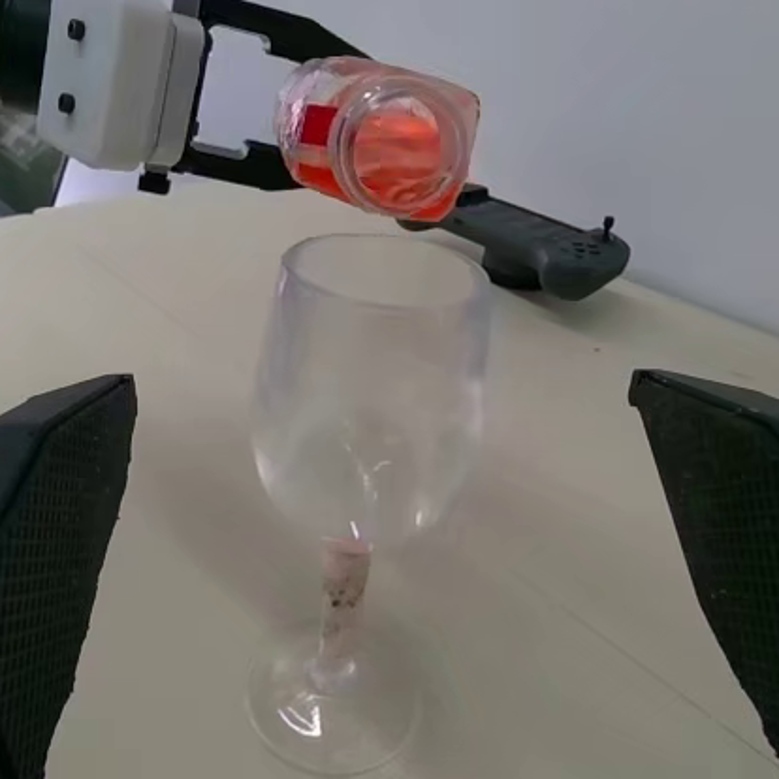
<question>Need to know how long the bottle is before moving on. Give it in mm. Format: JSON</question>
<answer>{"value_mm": 68}</answer>
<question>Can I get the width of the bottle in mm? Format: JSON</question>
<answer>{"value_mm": 44}</answer>
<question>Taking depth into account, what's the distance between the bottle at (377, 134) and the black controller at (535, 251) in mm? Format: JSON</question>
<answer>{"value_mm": 392}</answer>
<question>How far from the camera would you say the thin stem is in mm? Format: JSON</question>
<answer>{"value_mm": 250}</answer>
